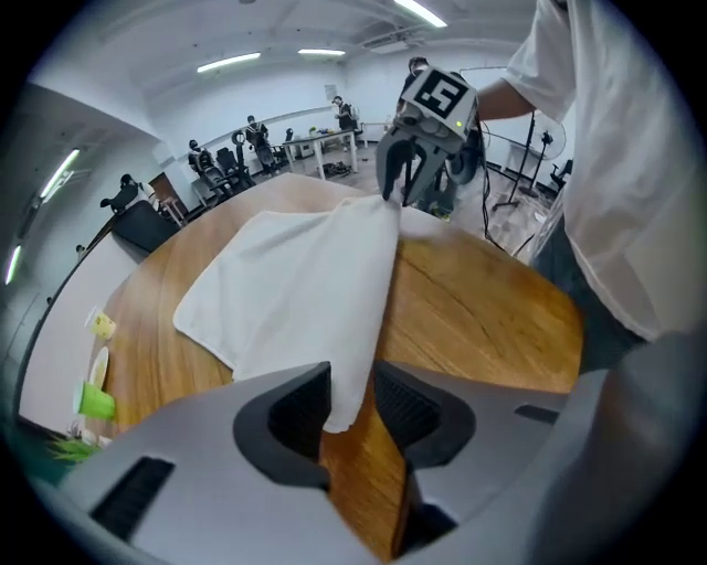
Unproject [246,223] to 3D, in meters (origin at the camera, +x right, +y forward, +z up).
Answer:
(-0.257, 0.356, 0.143)

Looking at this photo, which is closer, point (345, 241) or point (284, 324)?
point (284, 324)

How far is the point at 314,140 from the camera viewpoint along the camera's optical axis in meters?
1.992

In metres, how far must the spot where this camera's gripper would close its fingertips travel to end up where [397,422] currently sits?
0.046

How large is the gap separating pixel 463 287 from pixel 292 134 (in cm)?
560.8

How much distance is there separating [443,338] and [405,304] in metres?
0.054

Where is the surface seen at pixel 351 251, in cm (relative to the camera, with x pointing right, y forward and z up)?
(-0.1, 22.8, 4.3)

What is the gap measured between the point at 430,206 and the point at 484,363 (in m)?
1.913

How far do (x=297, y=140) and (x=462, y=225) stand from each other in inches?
106.82

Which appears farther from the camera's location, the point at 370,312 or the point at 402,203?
the point at 402,203

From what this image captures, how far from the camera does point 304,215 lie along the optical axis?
1.089ft

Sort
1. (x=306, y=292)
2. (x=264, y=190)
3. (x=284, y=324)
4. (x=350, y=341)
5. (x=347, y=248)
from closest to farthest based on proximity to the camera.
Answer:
1. (x=350, y=341)
2. (x=284, y=324)
3. (x=306, y=292)
4. (x=347, y=248)
5. (x=264, y=190)

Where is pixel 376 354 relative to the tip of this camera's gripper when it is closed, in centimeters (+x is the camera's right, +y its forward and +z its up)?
(1.5, 4.0, -1.6)

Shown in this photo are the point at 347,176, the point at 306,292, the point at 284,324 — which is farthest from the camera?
the point at 347,176

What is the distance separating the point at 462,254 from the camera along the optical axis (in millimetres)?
219

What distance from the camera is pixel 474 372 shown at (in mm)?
124

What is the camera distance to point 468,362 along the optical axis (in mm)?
131

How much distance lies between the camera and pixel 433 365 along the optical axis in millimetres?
135

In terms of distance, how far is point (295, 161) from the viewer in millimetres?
3924

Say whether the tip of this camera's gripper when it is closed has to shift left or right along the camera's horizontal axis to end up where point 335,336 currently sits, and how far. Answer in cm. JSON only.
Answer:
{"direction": "left", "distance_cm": 2.4}

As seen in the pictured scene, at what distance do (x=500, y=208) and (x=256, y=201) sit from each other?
2592mm

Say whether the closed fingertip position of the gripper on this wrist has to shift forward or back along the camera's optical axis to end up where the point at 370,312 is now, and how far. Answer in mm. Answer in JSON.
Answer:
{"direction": "forward", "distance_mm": 59}

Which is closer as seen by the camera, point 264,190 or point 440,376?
point 440,376

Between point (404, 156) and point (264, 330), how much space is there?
318mm

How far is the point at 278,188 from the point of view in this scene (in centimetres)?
50.5

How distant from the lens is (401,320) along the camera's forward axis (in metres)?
0.168

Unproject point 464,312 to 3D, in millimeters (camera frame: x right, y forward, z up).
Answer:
(125, 163, -35)
